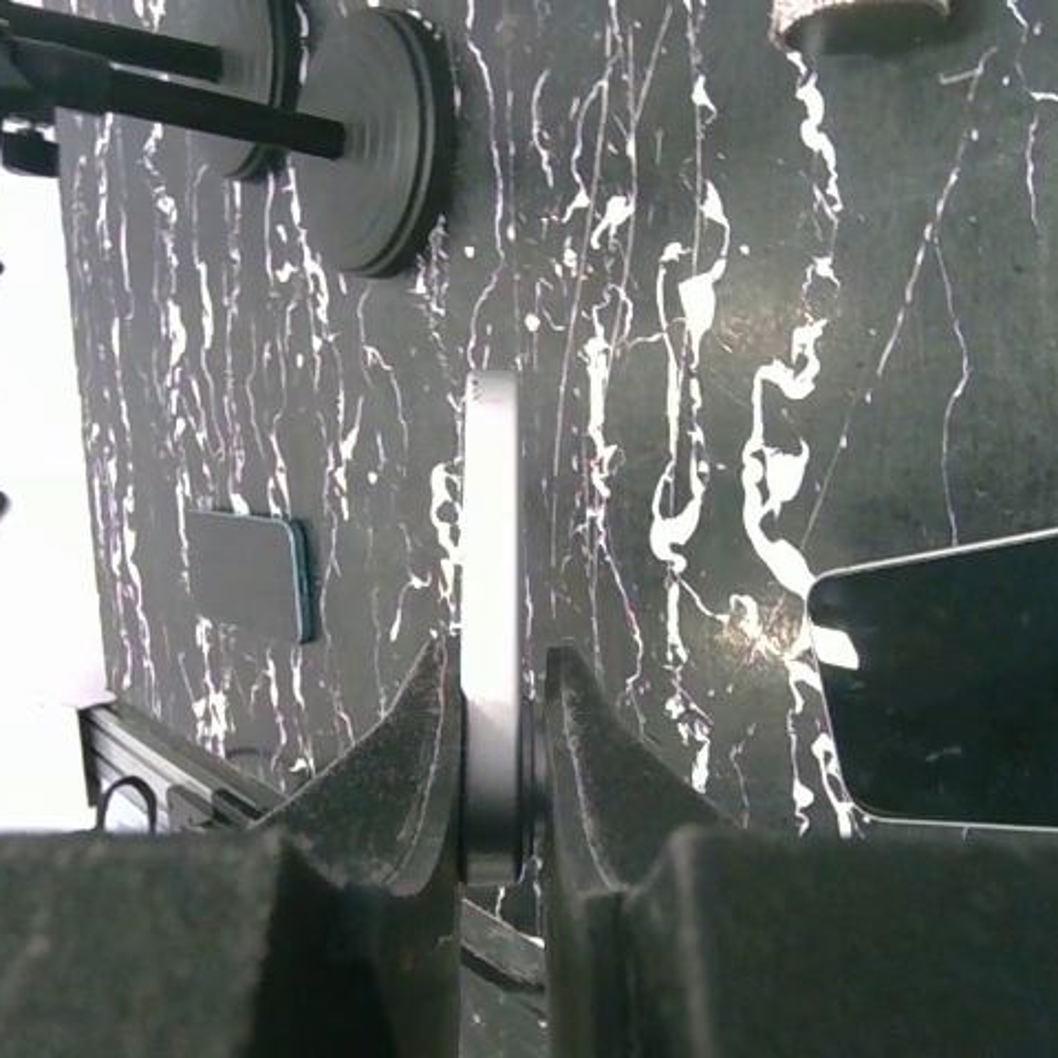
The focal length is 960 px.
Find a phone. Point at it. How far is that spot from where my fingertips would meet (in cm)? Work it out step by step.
Where the fingertips would meet: pixel (511, 667), depth ≈ 14.9 cm
Phone: pixel (250, 585), depth ≈ 57.6 cm
Forward = object depth - fingertip depth = 57.6 - 14.9 = 42.7 cm
Right of the fingertips ≈ -16.2 cm
Down from the fingertips ≈ 0.8 cm
Straight-line distance = sqrt(forward^2 + right^2 + down^2) = sqrt(42.7^2 + (-16.2)^2 + 0.8^2) = 45.7 cm
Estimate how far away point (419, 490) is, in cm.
43.4
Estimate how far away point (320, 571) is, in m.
0.515
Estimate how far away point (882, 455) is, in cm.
25.8
